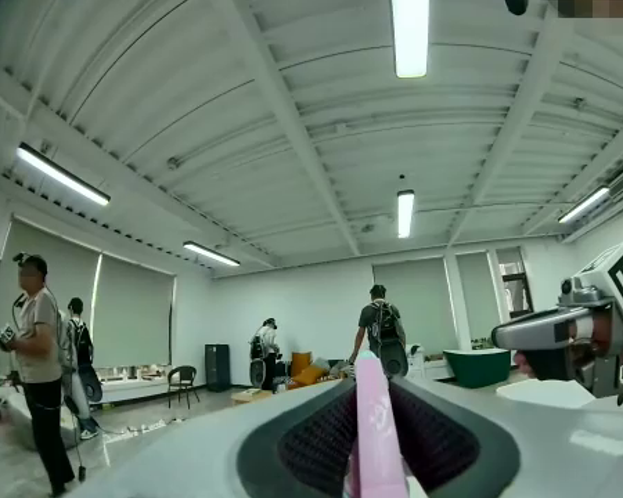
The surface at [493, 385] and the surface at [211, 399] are seventeen feet apart.
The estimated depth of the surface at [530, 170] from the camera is six feet.
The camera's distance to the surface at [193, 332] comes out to fifteen feet.
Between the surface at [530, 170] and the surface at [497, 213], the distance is four feet.
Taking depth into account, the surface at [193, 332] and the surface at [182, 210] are ten feet apart.
